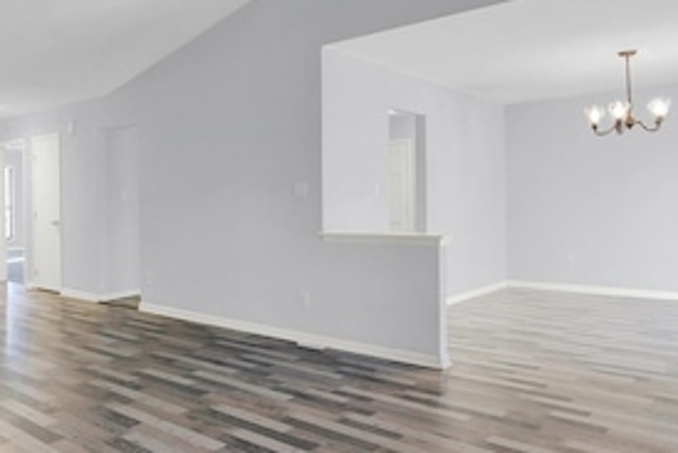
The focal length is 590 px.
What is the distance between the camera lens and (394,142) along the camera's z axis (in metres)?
7.75

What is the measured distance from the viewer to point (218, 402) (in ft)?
11.9

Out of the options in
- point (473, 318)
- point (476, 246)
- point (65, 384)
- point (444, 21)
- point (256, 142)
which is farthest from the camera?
point (476, 246)

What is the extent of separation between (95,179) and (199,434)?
4875 mm

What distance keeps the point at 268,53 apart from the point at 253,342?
261cm

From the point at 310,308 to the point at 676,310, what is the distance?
406 centimetres

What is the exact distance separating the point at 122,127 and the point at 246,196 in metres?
2.30

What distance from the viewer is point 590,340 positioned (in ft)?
18.2

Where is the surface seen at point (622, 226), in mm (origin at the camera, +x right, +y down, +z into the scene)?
(3307, -36, 7999)

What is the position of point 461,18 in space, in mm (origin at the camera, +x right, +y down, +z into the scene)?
(832, -1524, 4475)

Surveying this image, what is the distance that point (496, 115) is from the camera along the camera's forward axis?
8478 mm

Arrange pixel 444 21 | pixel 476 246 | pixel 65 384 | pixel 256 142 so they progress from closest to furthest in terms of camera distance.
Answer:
pixel 65 384, pixel 444 21, pixel 256 142, pixel 476 246

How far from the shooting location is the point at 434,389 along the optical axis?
4102 mm

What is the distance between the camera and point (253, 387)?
397 centimetres

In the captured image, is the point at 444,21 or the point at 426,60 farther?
the point at 426,60

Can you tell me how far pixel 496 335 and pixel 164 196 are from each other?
350 centimetres

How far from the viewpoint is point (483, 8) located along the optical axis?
4.29 metres

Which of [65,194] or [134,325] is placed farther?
[65,194]

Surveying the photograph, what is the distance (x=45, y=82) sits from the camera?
19.6 ft

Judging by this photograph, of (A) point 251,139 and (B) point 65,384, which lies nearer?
(B) point 65,384

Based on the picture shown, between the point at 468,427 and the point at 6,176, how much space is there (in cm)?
801

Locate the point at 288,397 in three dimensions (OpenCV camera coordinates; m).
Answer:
(-0.36, 1.07, 3.81)

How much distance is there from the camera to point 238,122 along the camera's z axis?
5.56 metres
